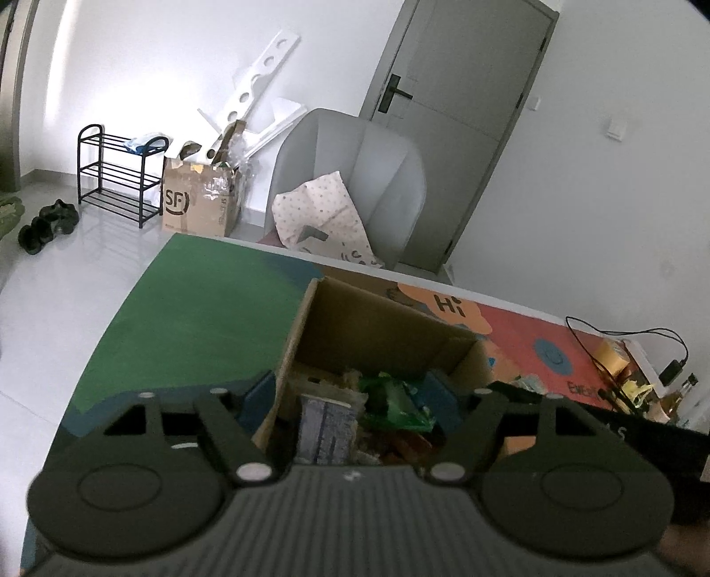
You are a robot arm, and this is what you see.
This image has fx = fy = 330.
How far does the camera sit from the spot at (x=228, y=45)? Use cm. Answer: 128.6cm
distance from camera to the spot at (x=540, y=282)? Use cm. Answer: 129.3cm
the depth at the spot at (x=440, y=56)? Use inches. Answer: 55.5in
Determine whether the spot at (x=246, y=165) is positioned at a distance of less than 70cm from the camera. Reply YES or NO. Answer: NO
